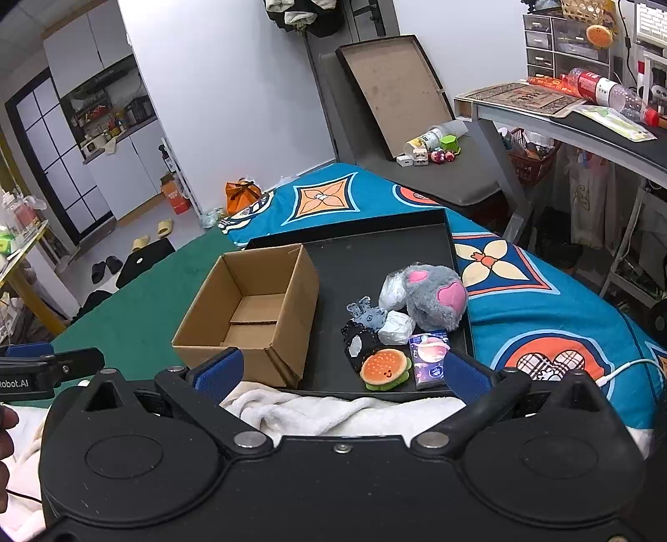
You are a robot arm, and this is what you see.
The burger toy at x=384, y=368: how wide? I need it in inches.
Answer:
2.3 in
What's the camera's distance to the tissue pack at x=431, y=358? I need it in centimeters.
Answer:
35.8 cm
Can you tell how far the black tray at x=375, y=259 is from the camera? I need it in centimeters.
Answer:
53.9 cm
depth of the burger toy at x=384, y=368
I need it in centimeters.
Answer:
35.4 cm
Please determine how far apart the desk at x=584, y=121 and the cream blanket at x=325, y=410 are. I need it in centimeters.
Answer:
52.0 cm
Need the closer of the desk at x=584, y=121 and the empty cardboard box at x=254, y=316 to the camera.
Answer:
the desk
